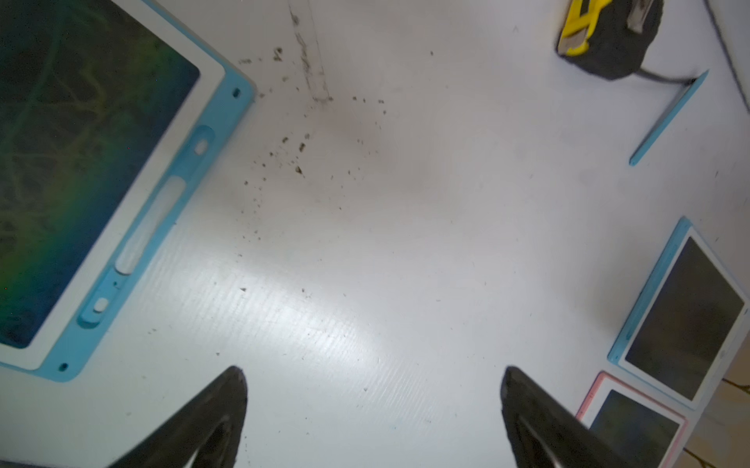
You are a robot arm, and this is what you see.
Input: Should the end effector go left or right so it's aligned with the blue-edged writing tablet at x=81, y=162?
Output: left
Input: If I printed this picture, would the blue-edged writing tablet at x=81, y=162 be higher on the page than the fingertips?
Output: yes
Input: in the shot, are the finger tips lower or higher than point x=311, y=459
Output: higher
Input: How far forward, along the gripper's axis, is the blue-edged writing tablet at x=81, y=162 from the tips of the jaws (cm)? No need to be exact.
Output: 7
